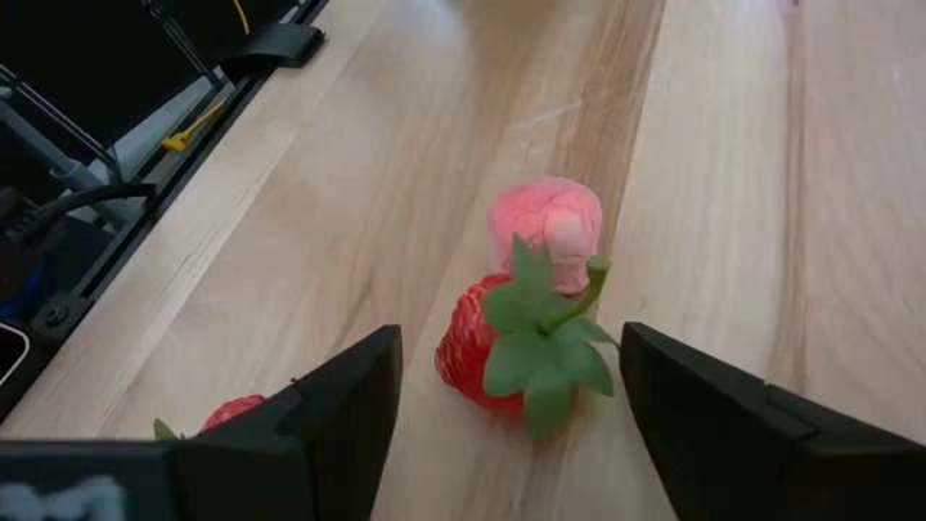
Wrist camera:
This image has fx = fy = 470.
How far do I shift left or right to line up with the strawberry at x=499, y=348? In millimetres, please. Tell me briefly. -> About 3 mm left.
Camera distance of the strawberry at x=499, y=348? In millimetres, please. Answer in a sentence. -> It's roughly 93 mm from the lens.
